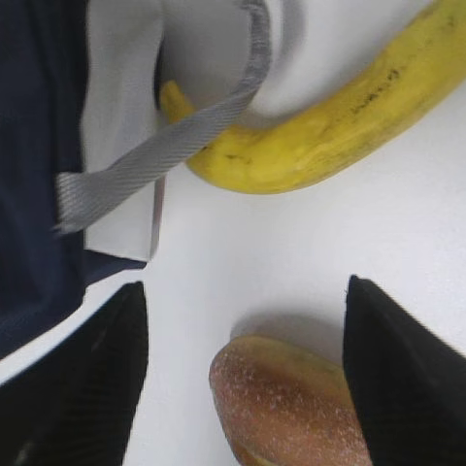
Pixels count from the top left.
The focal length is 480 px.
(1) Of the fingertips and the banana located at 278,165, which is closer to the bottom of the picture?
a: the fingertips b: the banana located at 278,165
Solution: a
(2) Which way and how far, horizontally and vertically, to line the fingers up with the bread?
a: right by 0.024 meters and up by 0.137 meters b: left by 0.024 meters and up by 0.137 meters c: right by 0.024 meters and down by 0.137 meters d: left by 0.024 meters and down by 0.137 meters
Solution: c
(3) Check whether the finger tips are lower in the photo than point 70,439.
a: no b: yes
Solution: a
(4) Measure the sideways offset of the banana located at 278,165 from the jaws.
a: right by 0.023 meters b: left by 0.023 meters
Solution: a
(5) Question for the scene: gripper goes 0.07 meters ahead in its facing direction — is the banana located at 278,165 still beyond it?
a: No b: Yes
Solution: b
